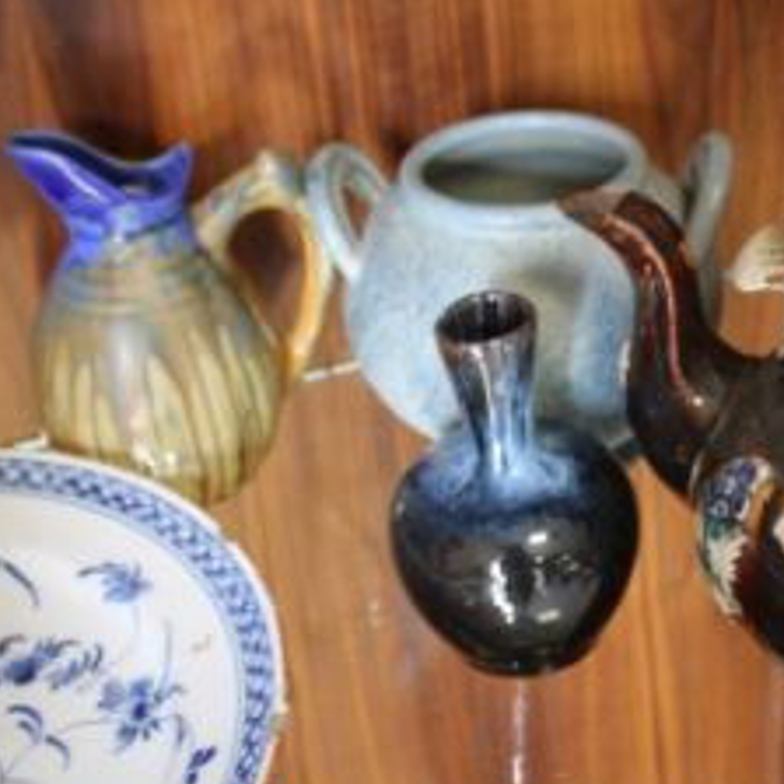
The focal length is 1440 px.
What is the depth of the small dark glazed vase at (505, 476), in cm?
54.2
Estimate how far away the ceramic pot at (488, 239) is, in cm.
58.3
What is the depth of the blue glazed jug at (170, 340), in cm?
57.7
